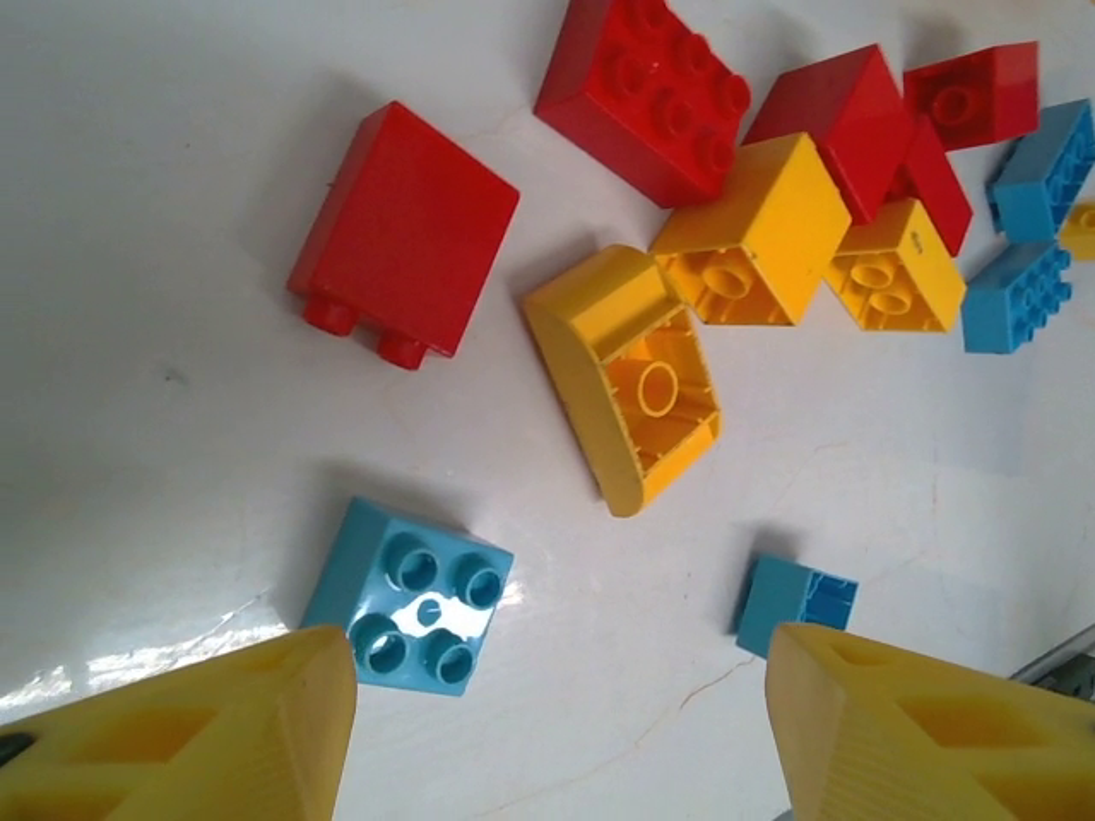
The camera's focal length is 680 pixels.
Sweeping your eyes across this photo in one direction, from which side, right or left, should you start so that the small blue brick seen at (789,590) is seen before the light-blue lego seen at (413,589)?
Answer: Right.
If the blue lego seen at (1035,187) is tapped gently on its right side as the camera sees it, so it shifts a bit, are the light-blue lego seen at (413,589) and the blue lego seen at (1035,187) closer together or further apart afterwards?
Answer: Closer together.
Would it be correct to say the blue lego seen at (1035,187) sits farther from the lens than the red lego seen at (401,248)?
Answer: Yes.
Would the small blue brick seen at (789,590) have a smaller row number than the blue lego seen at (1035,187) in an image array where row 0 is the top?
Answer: No.
